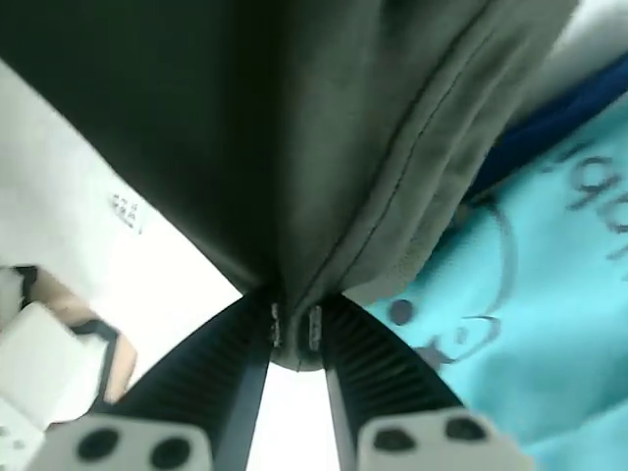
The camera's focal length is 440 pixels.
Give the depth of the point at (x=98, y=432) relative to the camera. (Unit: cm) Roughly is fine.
Roughly 7 cm from the viewpoint.

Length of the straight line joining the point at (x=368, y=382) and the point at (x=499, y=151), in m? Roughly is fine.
~0.12 m

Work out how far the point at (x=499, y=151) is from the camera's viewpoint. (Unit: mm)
177 mm or so.

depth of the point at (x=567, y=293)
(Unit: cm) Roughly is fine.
16 cm, roughly.

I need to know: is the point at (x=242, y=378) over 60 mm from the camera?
Yes.

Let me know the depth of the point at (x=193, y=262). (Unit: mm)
About 221 mm from the camera.

